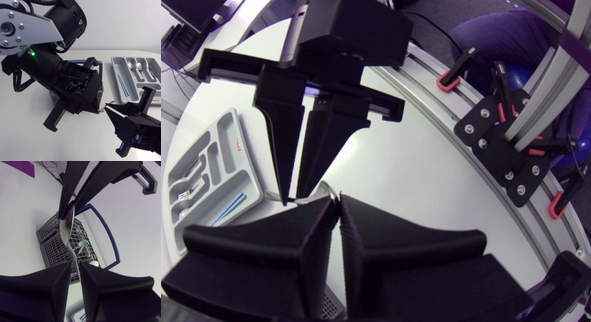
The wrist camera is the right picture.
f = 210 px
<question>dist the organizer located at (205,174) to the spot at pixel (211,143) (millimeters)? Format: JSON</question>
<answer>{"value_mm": 84}</answer>
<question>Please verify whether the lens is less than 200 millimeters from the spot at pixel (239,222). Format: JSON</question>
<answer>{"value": false}</answer>
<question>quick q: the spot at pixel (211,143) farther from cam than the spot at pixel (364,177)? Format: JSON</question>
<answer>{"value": true}</answer>
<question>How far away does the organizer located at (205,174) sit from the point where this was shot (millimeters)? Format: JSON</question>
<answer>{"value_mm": 378}</answer>
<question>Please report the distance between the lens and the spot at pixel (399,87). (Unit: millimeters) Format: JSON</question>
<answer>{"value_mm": 360}</answer>
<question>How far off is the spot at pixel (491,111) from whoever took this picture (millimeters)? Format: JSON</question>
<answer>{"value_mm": 281}</answer>
